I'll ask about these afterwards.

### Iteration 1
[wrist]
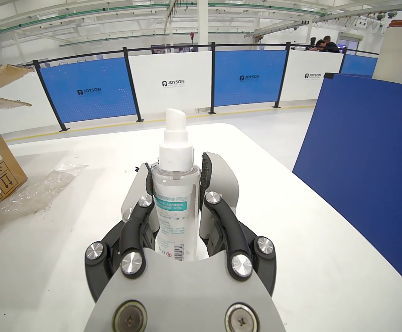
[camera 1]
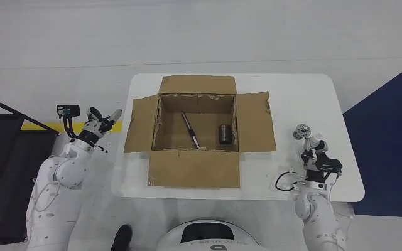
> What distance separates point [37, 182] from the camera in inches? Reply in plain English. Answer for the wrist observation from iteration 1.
From where the picture was taken, point [37, 182] is about 10.6 inches away.

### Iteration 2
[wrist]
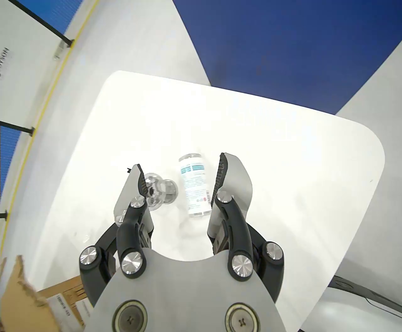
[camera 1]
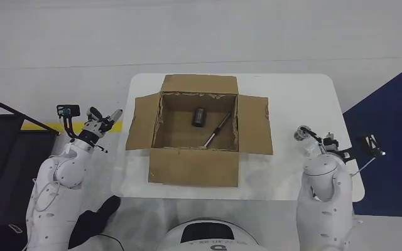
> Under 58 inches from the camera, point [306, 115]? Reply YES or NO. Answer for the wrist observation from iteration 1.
NO.
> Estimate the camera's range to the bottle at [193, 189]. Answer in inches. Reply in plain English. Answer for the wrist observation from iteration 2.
The camera sees the bottle at [193, 189] at a depth of 8.6 inches.
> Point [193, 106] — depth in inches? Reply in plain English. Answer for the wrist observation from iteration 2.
Seen from the camera, point [193, 106] lies at a depth of 11.5 inches.
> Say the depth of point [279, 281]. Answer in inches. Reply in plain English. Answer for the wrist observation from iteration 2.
Point [279, 281] has a depth from the camera of 2.4 inches.
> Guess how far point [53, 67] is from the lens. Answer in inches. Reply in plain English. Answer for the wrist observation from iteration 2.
Point [53, 67] sits 78.9 inches from the camera.
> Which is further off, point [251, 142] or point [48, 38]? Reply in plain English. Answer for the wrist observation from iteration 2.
Comparing point [251, 142] with point [48, 38], the object at greater depth is point [48, 38].
